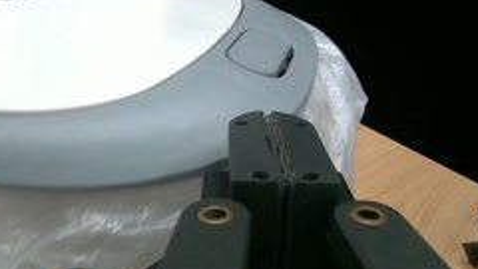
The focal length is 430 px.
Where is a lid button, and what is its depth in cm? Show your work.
Position in the image: (261, 52)
Opposite edges: (235, 41), (287, 62)
Apparent span = √((287 - 235)² + (62 - 41)²) = 56 px
Physical span ≈ 2.0 cm
Depth = focal length · physical span / apparent span = 430 · 2.0 / 56 = 15.4 cm
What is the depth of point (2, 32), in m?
0.13
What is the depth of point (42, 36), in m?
0.14
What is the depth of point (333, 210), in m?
0.08
